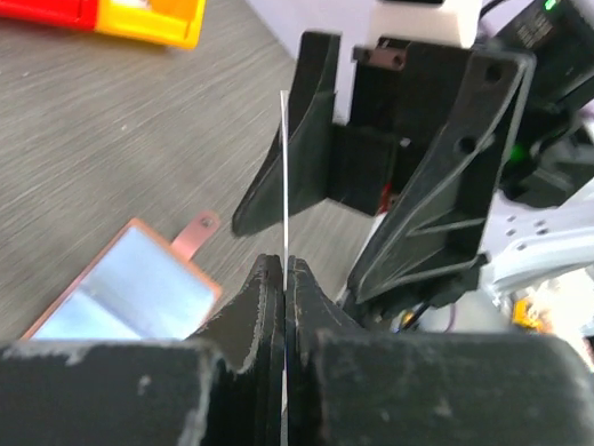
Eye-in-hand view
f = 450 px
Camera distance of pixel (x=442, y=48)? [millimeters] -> 212 mm
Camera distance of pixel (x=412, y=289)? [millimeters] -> 504 mm
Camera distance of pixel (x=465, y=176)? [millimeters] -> 213 mm
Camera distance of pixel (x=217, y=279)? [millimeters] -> 421 mm
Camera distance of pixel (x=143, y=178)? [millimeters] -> 414 mm
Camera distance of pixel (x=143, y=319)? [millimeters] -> 349 mm
